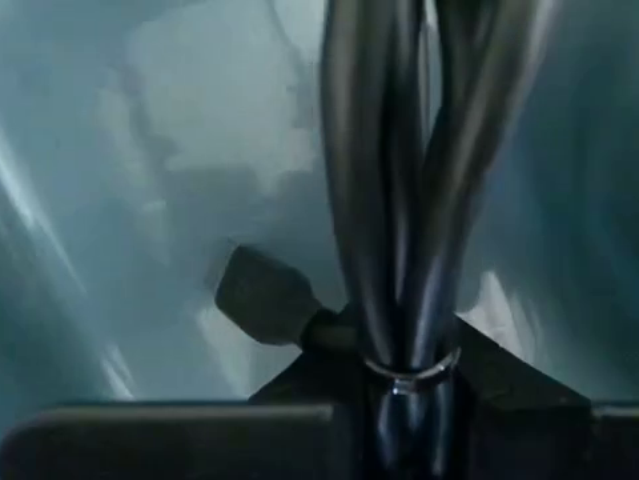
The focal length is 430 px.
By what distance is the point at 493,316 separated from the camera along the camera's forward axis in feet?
0.365

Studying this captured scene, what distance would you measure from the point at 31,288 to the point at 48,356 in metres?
0.018

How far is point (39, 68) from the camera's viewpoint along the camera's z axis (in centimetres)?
9.4

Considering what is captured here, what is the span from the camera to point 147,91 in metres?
0.094

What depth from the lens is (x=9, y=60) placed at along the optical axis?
0.307 ft

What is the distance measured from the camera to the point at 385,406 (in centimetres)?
6.9

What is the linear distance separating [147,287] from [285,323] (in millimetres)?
37

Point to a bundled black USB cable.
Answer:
(402,240)

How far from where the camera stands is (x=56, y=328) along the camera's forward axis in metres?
0.110

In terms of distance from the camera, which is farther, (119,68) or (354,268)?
(119,68)

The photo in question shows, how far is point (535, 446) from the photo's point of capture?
45 mm

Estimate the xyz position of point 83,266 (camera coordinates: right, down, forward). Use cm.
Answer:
(-5.6, 0.6, 10.6)

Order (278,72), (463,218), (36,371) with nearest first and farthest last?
1. (463,218)
2. (278,72)
3. (36,371)

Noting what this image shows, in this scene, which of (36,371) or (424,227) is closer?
(424,227)

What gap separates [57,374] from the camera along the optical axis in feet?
0.374

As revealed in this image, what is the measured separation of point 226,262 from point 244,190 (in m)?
0.018

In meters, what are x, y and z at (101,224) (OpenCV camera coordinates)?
(-0.050, -0.004, 0.103)

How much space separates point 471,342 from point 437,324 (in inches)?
0.50
